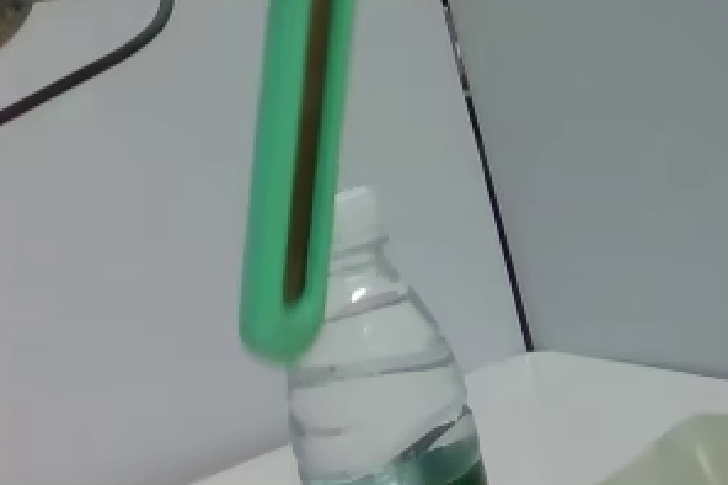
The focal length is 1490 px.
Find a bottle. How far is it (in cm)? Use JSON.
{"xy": [397, 481], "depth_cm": 47.7}
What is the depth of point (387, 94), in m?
0.943
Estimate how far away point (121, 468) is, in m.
0.853
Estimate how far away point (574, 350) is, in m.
0.930
